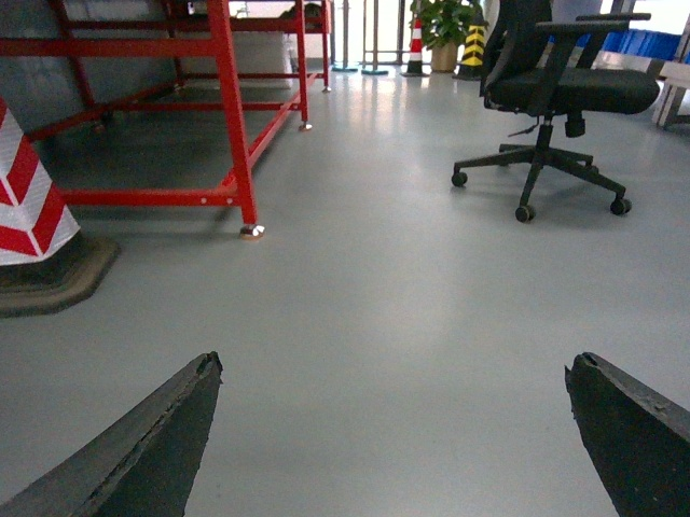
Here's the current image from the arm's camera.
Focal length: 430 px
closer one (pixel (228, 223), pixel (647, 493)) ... pixel (647, 493)
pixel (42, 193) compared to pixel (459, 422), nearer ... pixel (459, 422)
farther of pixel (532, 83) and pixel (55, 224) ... pixel (532, 83)
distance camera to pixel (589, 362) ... 0.092 m
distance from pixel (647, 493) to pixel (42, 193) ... 1.329 m
